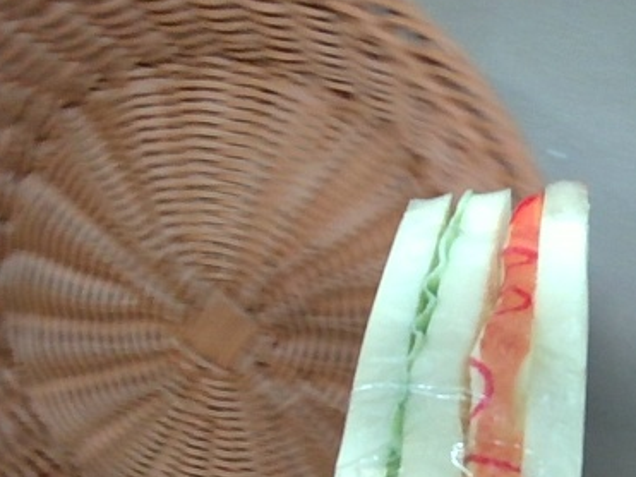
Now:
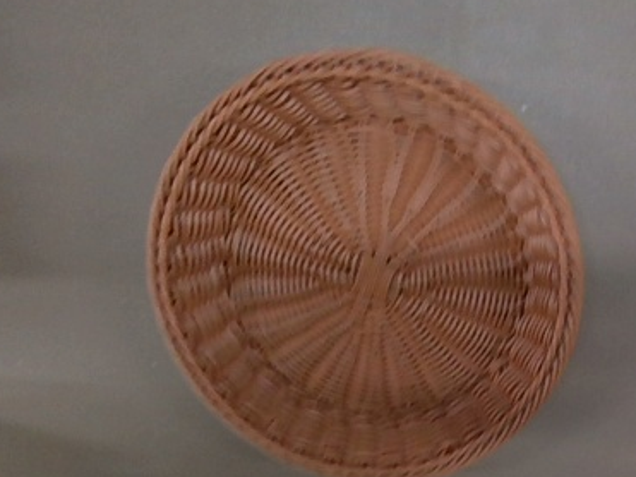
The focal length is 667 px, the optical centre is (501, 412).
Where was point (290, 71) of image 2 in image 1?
out of view
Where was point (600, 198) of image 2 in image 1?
[629, 336]
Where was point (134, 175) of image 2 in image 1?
out of view
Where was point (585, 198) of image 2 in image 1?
[605, 327]
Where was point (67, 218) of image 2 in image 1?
out of view
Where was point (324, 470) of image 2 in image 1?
out of view
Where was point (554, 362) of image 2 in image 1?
out of view
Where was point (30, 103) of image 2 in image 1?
out of view
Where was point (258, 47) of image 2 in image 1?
out of view
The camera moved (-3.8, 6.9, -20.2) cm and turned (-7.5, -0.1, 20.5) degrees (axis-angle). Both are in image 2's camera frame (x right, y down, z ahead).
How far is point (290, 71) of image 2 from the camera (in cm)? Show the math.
In image 1: out of view, so can't triangulate
Estimated depth ≈ 39.8 cm
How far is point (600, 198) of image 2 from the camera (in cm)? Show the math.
In image 1: (629, 336)
Lens distortion: small
With the camera's turn undone = (629, 336) rotated by (7.5, 0.1, -20.5) degrees = (582, 206)
Shift in x = 582 − 600 = -18 px
Pixels from centre = 582 − 501 = 81 px
Depth = (focal length × move right − pixels from centre × move ahead) / shift = (667 × (-3.8) − 81 × (-20.2)) / (-18) = (-2534.6 − (-1636.2)) / (-18) = -898.4 / (-18) = 49.9 cm
